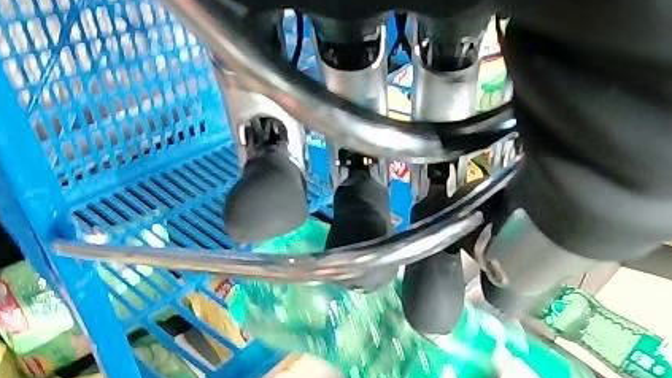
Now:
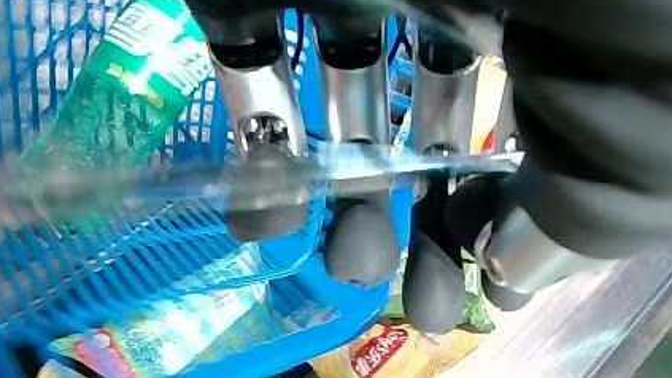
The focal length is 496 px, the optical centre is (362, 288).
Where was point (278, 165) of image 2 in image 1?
moved
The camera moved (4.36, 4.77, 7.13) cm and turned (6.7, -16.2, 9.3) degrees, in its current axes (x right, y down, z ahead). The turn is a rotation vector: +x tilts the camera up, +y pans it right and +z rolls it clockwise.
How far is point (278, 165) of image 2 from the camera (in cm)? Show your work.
In image 1: it moved, so can't triangulate
Depth by eye ≈ 12.3 cm
